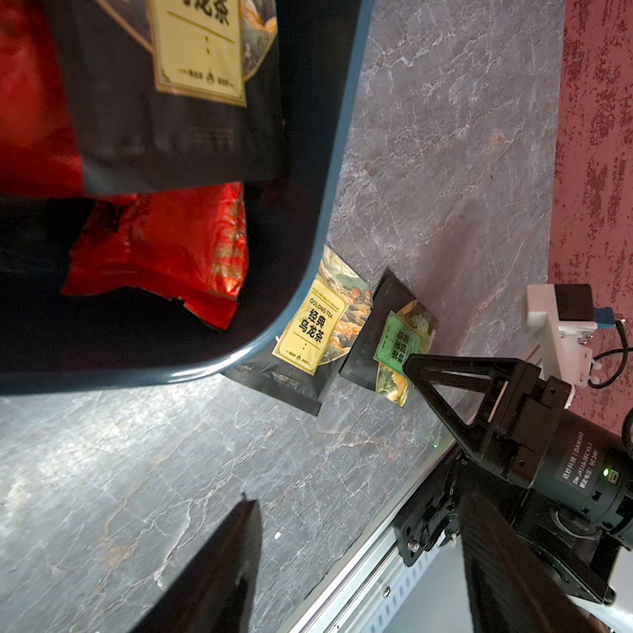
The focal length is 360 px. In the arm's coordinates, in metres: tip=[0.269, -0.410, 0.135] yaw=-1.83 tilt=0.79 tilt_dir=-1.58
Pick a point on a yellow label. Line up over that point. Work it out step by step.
Yellow label: pixel (187, 83)
Spot straight below the gripper: (193, 369)
Error right in the picture ~ -0.012 m
Error up in the picture ~ 0.103 m
Picture right, in the arm's axes = (cos(yaw), sin(yaw)) = (cos(-1.83), sin(-1.83)) = (-0.256, -0.967)
Picture up, in the arm's axes = (-sin(yaw), cos(yaw)) = (0.967, -0.256)
Move = error right * picture right + error up * picture up = -0.012 * (-0.256, -0.967) + 0.103 * (0.967, -0.256) = (0.103, -0.015) m
Goal = tip + move = (0.269, -0.410) + (0.103, -0.015) = (0.372, -0.425) m
Distance to move = sqrt(0.103**2 + (-0.015)**2) = 0.104 m
Lined up to begin with (within 0.02 m)? 0.104 >= 0.02, so no
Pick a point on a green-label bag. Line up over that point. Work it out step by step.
Green-label bag: pixel (393, 341)
Spot straight below the gripper: (193, 369)
Error right in the picture ~ 0.145 m
Error up in the picture ~ -0.024 m (as if seen from straight overhead; perspective puts the point's pixel above the landing spot)
Picture right, in the arm's axes = (cos(yaw), sin(yaw)) = (cos(-1.83), sin(-1.83)) = (-0.256, -0.967)
Picture up, in the arm's axes = (-sin(yaw), cos(yaw)) = (0.967, -0.256)
Move = error right * picture right + error up * picture up = 0.145 * (-0.256, -0.967) + (-0.024) * (0.967, -0.256) = (-0.060, -0.134) m
Goal = tip + move = (0.269, -0.410) + (-0.060, -0.134) = (0.209, -0.544) m
Distance to move = sqrt((-0.060)**2 + (-0.134)**2) = 0.147 m
Lined up to begin with (within 0.02 m)? 0.147 >= 0.02, so no
